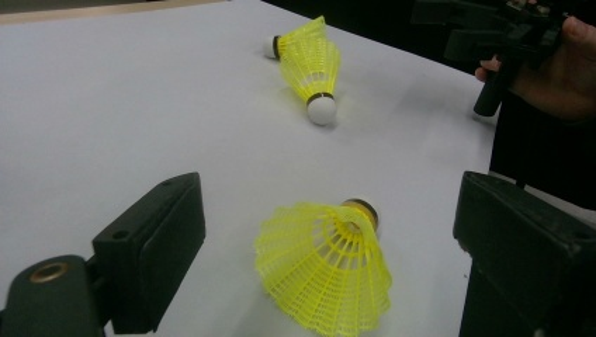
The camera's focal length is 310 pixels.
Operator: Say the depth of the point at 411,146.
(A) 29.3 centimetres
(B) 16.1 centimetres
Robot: (A) 29.3 centimetres
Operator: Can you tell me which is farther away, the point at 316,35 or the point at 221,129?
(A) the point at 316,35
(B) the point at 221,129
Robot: (A) the point at 316,35
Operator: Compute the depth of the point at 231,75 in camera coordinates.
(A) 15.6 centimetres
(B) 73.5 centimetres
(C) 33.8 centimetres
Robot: (C) 33.8 centimetres
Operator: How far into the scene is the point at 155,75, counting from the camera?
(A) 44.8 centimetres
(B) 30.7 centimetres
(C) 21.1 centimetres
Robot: (B) 30.7 centimetres
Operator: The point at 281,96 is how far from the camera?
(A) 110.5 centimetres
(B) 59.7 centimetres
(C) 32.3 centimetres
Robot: (C) 32.3 centimetres
